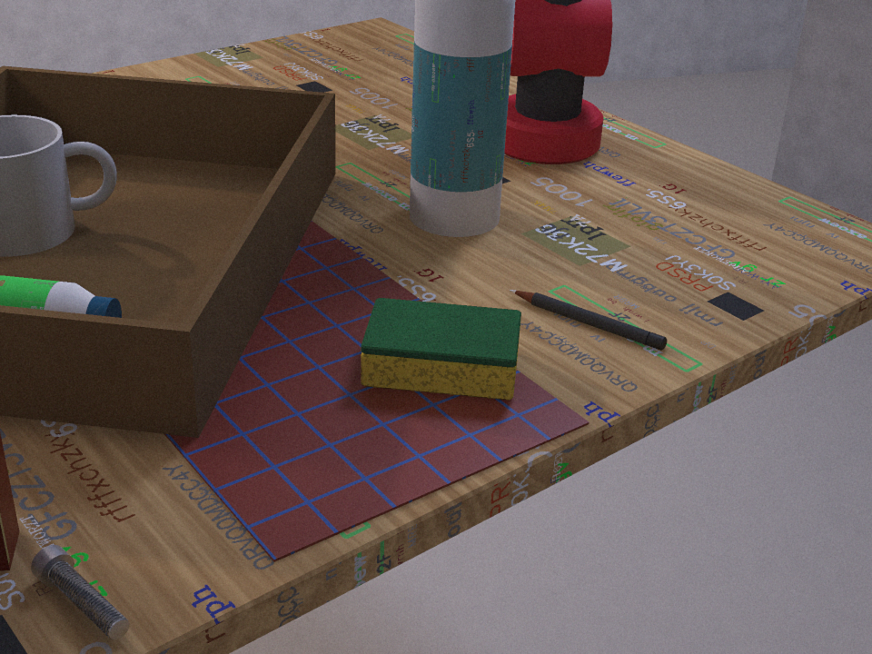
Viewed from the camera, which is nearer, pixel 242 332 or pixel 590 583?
pixel 242 332

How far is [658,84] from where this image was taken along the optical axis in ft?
12.06

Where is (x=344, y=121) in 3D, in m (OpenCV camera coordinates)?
(-0.091, -0.204, 1.156)

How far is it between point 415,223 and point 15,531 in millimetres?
445

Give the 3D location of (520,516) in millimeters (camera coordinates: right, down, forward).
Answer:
(136, 304, 1871)

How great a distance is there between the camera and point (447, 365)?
73.8 centimetres

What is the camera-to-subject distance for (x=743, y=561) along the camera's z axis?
1.80 metres

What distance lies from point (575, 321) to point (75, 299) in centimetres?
34.5

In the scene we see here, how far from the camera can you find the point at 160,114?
102.8 cm

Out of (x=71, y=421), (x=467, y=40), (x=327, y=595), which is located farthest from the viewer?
(x=467, y=40)

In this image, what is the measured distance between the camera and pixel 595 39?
103.4 cm

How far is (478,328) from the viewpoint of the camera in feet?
2.50

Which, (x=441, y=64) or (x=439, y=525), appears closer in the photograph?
(x=439, y=525)

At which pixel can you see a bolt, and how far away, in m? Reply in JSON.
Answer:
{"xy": [78, 589], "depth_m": 0.574}

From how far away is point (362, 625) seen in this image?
165.6cm

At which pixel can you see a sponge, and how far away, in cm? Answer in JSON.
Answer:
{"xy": [441, 348], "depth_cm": 74.0}

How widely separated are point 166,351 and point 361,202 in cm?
35.9

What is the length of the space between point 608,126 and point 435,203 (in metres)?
0.31

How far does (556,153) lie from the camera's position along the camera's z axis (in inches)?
42.25
